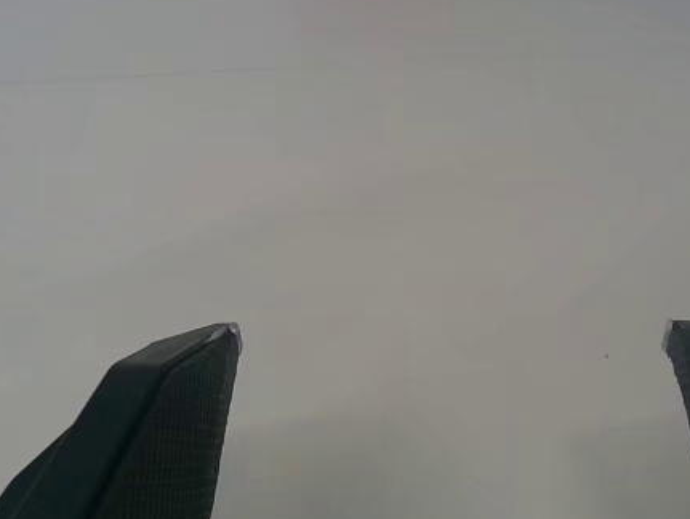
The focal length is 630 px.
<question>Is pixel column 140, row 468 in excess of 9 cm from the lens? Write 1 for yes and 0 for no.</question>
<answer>0</answer>
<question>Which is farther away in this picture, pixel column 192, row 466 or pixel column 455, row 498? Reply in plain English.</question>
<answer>My answer is pixel column 455, row 498.</answer>
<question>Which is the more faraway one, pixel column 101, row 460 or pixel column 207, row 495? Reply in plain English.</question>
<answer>My answer is pixel column 207, row 495.</answer>
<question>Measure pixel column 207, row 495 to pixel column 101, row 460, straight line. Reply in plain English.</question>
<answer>approx 2.6 cm</answer>
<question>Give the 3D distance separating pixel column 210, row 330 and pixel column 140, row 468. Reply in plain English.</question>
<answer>~3.2 cm</answer>
